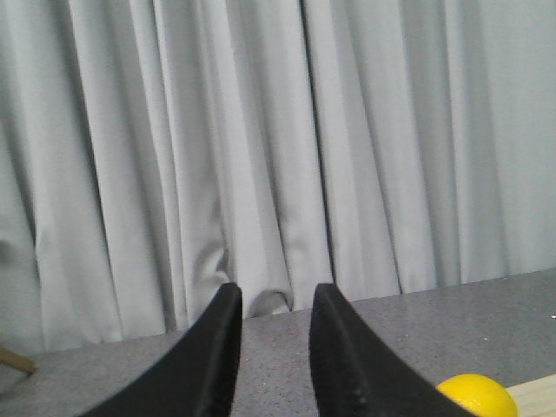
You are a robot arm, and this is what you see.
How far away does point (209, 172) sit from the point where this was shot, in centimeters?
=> About 75.5 cm from the camera.
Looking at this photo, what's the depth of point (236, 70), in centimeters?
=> That's 68.3 cm.
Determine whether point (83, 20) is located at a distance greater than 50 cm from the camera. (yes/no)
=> Yes.
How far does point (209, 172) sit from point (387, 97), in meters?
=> Estimated: 0.341 m.
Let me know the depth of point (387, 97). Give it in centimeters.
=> Maybe 75.9 cm.
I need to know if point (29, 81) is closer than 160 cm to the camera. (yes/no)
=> Yes.
